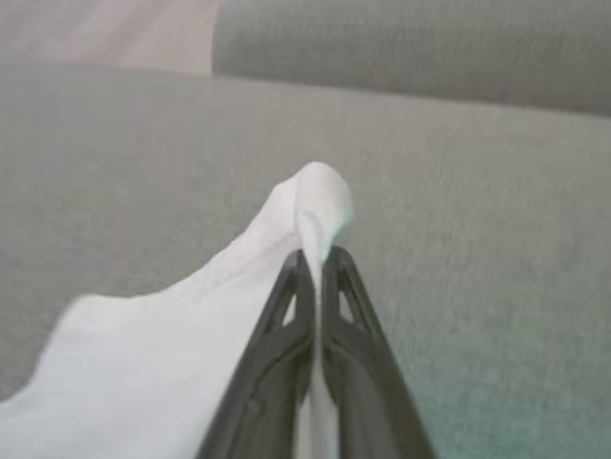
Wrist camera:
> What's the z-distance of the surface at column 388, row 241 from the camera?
approx. 0.167 m
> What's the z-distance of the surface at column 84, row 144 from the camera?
approx. 0.239 m
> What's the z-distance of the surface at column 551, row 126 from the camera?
approx. 0.192 m
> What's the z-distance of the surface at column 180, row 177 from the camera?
approx. 0.208 m
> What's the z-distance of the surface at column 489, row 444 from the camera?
approx. 0.121 m
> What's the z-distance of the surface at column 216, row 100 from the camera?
approx. 0.243 m
